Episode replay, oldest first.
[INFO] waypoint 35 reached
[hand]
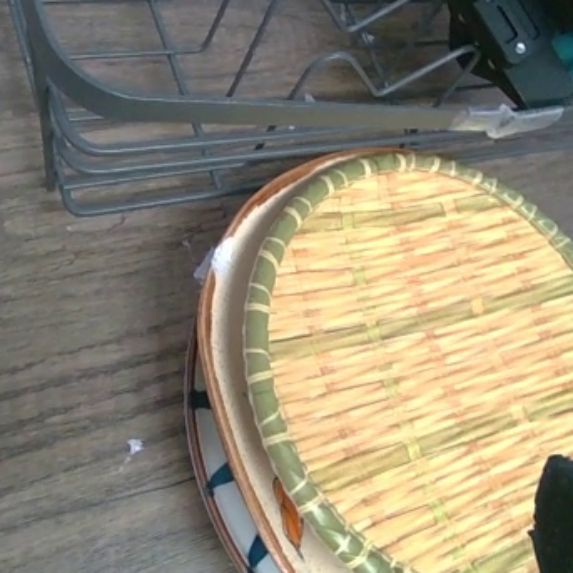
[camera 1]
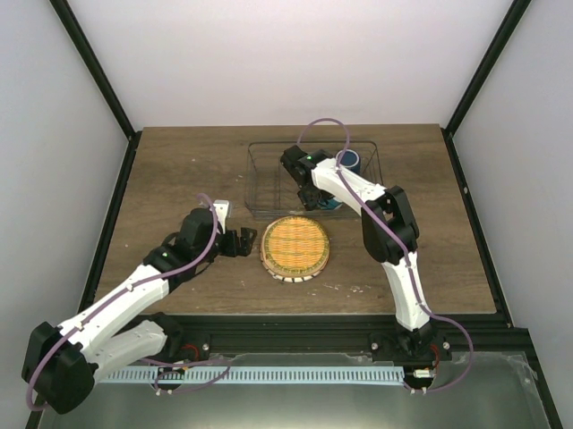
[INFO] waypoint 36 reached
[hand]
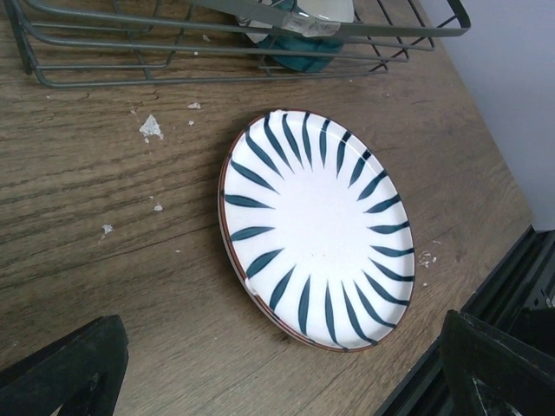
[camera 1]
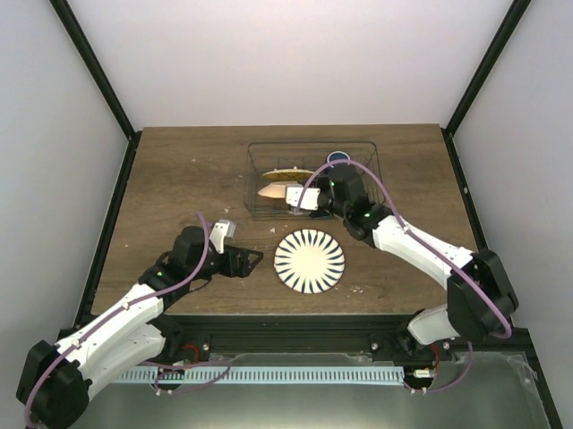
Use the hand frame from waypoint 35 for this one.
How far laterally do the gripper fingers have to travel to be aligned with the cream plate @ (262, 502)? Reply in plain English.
Around 11 mm right.
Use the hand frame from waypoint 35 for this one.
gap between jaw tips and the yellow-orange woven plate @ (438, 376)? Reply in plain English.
I'd put it at 182 mm.
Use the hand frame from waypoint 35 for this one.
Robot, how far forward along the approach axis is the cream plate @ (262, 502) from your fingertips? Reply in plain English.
84 mm or so.
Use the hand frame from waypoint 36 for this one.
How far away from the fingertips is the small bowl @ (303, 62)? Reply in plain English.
278 mm from the fingertips.
